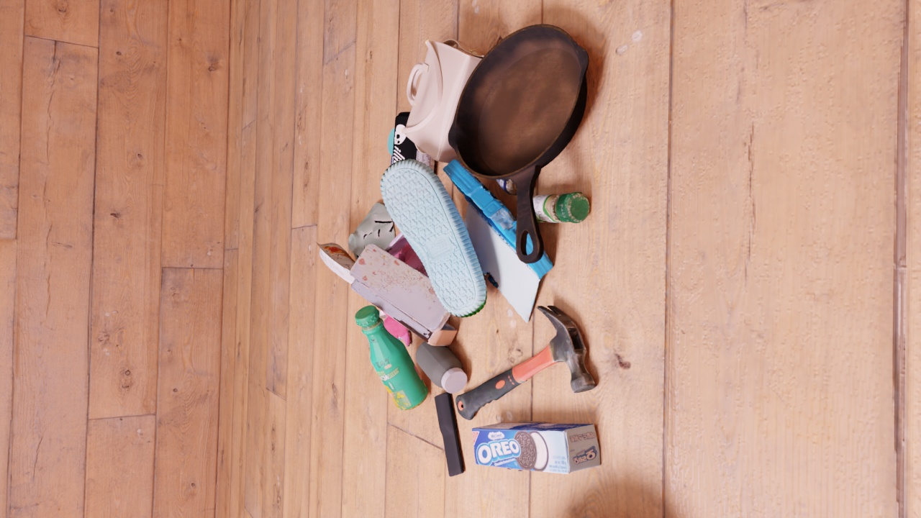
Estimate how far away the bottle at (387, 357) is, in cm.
120.3
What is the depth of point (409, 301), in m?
1.135
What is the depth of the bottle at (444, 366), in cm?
114.7
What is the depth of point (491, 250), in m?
0.991
